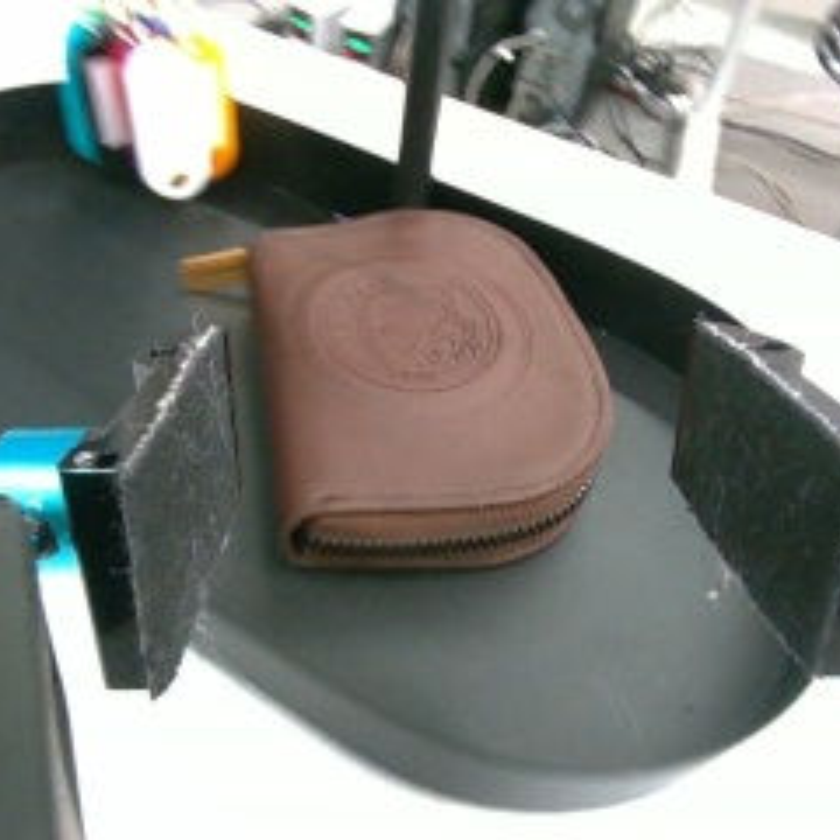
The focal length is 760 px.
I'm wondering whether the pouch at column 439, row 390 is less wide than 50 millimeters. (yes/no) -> no
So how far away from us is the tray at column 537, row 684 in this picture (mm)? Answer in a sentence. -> The tray at column 537, row 684 sits about 167 millimeters away.
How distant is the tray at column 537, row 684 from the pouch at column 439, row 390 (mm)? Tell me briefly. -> Just about 70 millimeters.
